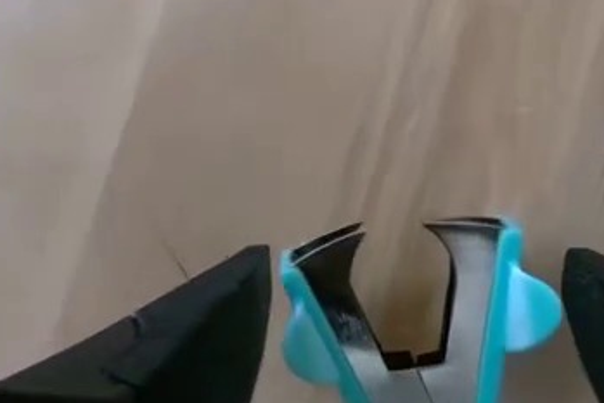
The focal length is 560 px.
Suppose the image is cut down the middle and the two halves trade places. Would the teal staple remover then sit in the right-hand half?
A) yes
B) no
B
To push the teal staple remover off the nearer of the photo's left and right edges, which side of it do I poke, left or right?
A) left
B) right
A
